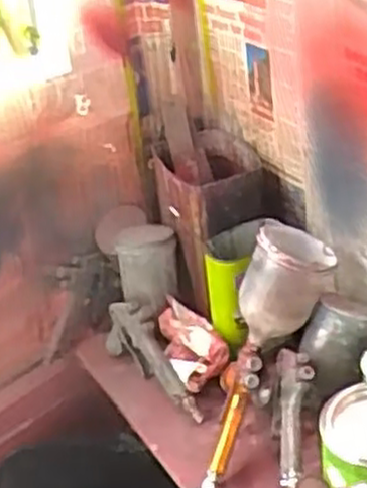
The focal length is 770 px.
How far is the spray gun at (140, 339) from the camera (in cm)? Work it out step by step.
Opposite edges: (166, 226), (195, 421)
Actual size ≈ 26.4 cm
Size in pixels = √((195 - 166)² + (421 - 226)²) = 197 px
Depth = focal length × actual size / size in pixels = 770 × 26.4 / 197 = 103.2 cm
